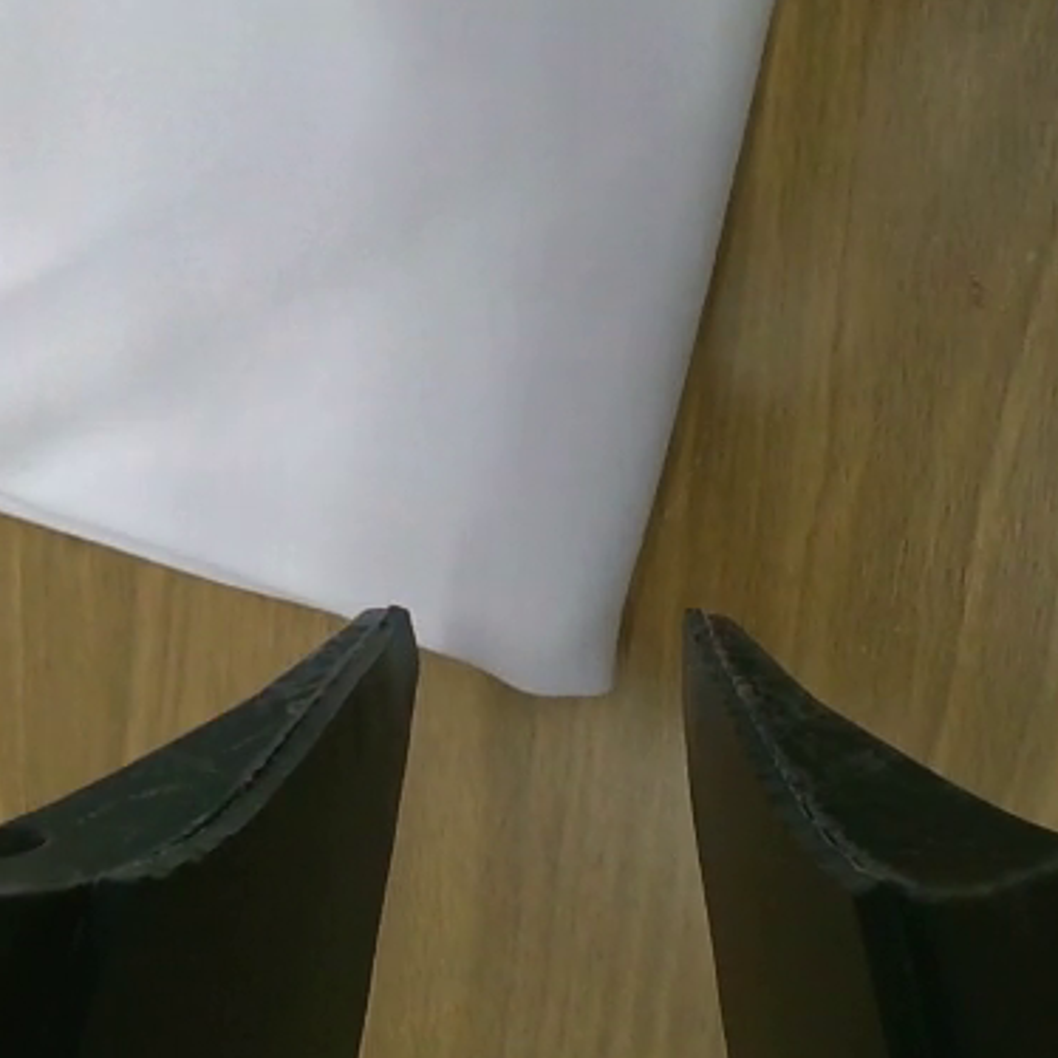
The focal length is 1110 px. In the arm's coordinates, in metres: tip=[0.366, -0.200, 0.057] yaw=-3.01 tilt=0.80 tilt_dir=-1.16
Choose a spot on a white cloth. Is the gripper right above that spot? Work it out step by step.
White cloth: pixel (213, 196)
Going straight down, the gripper lands at: (609, 584)
Gap right in the picture ≈ -0.064 m
Gap up in the picture ≈ 0.064 m
Picture right, in the arm's axes = (cos(yaw), sin(yaw)) = (cos(-3.01), sin(-3.01)) = (-0.991, -0.131)
Picture up, in the arm's axes = (-sin(yaw), cos(yaw)) = (0.131, -0.991)
Move = gap right × picture right + gap up × picture up = -0.064 × (-0.991, -0.131) + 0.064 × (0.131, -0.991) = (0.072, -0.055) m
New position = tip + move = (0.366, -0.200) + (0.072, -0.055) = (0.438, -0.255) m
Length of the move = √(0.072² + (-0.055)²) = 0.091 m
Lined up (within 0.02 m)? 0.091 ≥ 0.02, so no
